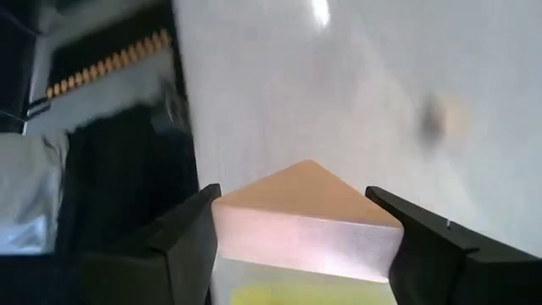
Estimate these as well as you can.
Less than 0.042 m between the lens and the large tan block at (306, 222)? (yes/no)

No

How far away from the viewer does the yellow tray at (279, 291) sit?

About 0.270 m

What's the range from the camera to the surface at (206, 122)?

About 0.379 m

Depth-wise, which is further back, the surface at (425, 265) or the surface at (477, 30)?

The surface at (477, 30)

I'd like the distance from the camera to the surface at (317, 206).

About 0.089 m

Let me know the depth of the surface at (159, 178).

About 0.368 m

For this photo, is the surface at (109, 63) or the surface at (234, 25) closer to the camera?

The surface at (234, 25)

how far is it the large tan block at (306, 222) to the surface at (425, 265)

About 0.033 m

